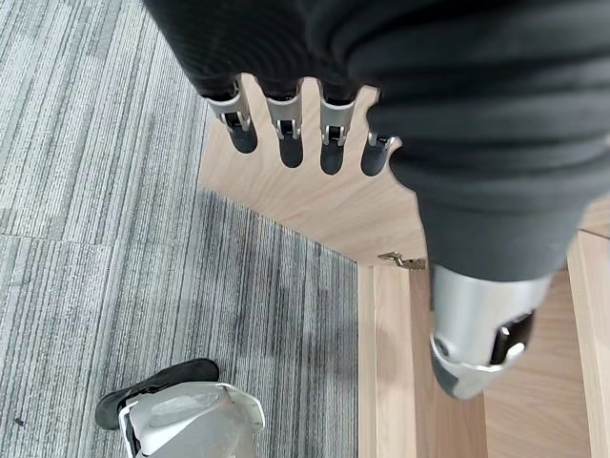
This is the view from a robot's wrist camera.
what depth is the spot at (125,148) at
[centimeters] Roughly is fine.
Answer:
approximately 53 cm
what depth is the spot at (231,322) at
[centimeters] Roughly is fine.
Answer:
approximately 54 cm
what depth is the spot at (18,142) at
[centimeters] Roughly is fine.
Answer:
approximately 46 cm
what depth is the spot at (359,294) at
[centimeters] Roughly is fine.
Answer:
approximately 65 cm
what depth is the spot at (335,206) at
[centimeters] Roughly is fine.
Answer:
approximately 44 cm
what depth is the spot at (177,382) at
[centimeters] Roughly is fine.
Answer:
approximately 48 cm
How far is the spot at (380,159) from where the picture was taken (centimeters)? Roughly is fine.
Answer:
approximately 15 cm
